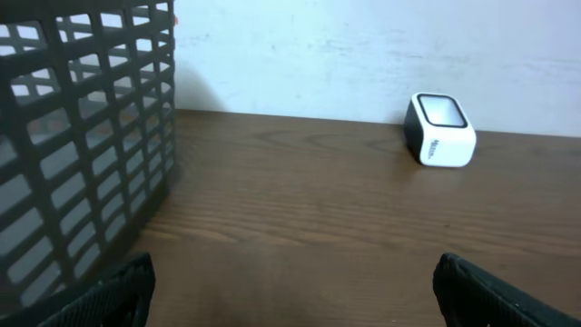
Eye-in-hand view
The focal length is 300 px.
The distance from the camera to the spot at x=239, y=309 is 25.8 cm.
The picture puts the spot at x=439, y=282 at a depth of 9.2 cm.
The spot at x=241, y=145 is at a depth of 50.3 cm.
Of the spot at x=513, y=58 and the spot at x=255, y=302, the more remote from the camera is the spot at x=513, y=58.
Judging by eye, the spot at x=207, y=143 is 50.0 cm from the camera.
